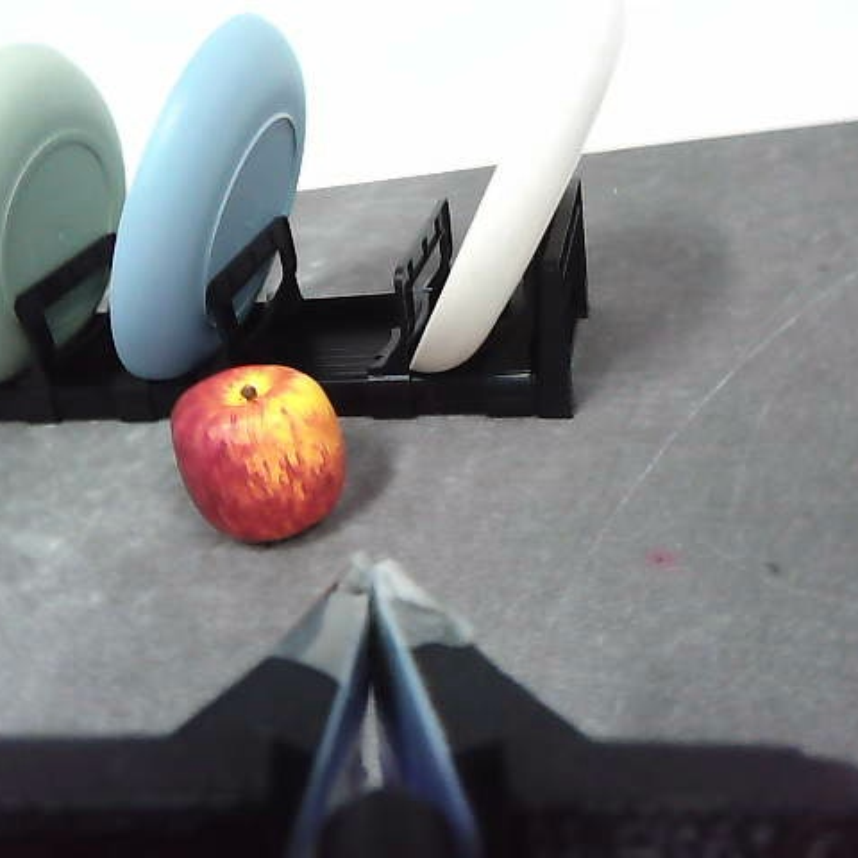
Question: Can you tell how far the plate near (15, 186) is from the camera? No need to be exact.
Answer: 411 mm

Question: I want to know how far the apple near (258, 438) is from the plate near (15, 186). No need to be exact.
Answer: 210 mm

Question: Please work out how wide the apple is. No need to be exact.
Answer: 67 mm

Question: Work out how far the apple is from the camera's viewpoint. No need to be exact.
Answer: 314 mm

